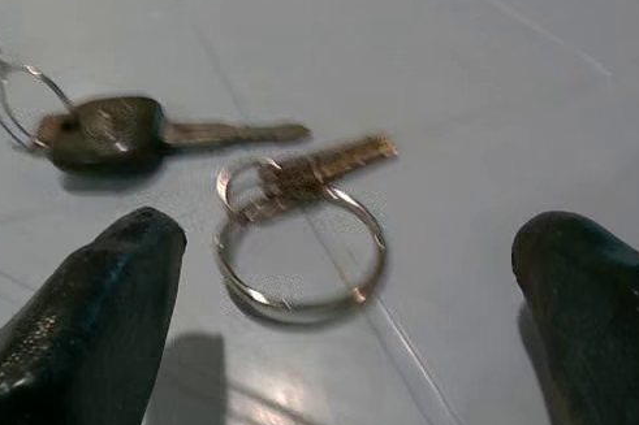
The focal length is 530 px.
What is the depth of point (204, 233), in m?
0.149
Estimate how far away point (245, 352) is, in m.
0.123
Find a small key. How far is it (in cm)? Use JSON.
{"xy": [111, 134], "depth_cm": 16.8}
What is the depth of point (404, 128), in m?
0.174
